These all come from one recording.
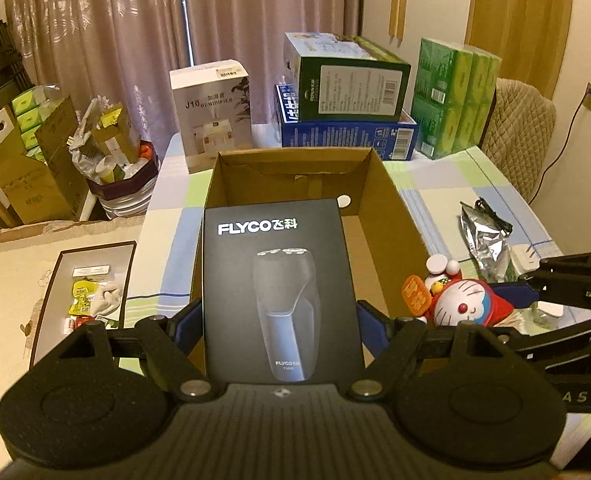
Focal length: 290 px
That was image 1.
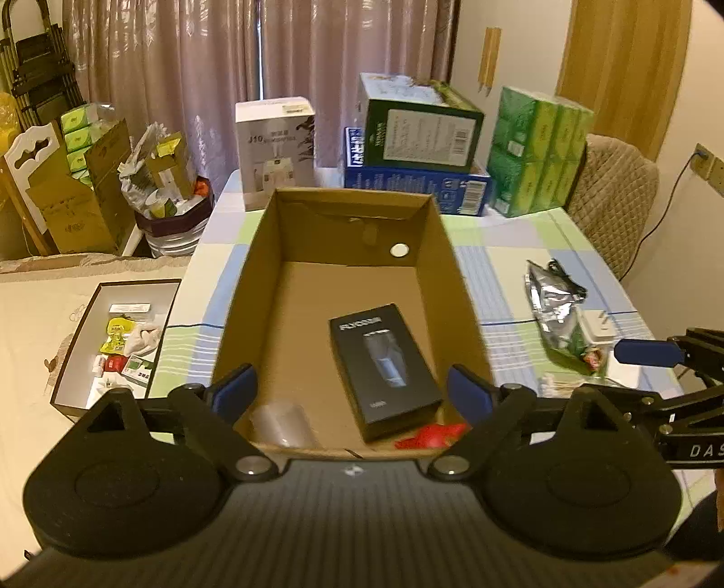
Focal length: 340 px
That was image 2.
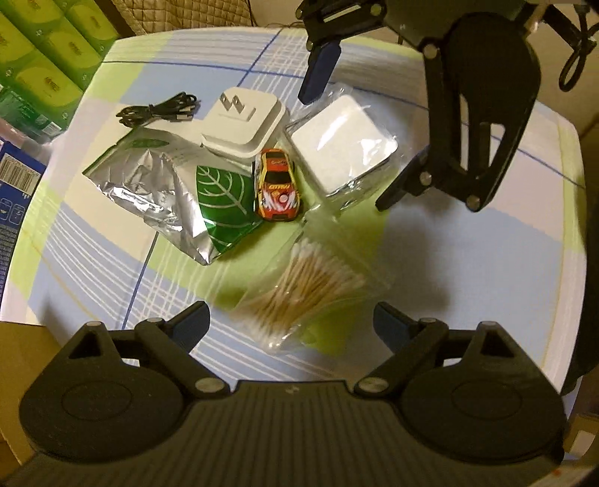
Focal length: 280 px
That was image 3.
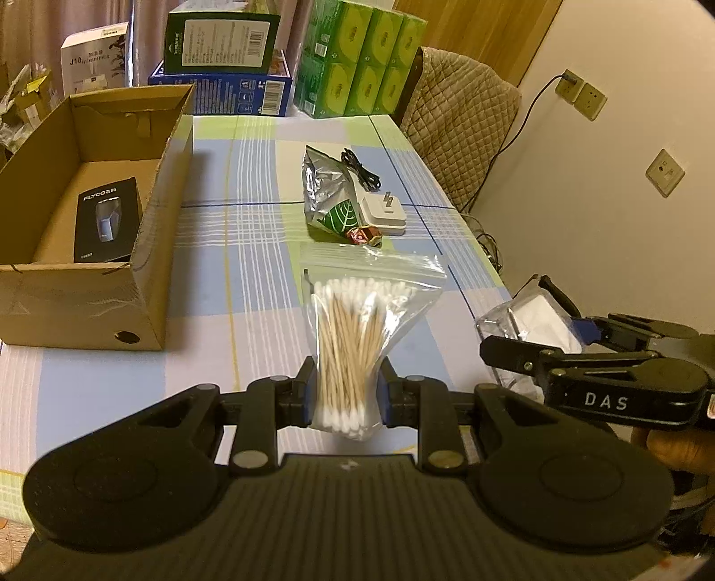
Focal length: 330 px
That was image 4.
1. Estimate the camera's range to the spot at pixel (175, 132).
Approx. 29.1 centimeters.
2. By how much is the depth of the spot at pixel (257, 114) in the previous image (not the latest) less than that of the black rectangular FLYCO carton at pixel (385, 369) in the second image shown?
11.2 centimeters.
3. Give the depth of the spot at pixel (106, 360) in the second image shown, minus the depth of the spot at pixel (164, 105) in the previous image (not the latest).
37.8 centimeters.
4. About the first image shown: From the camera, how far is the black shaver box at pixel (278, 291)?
Approx. 13.9 centimeters.
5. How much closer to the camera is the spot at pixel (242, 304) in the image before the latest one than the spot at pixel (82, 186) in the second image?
57.8 centimeters.
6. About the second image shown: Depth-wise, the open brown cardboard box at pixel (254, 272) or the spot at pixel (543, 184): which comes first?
The open brown cardboard box at pixel (254, 272).
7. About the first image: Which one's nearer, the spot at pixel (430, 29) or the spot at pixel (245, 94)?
The spot at pixel (245, 94).
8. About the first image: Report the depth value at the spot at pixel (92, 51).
Approx. 97.3 centimeters.
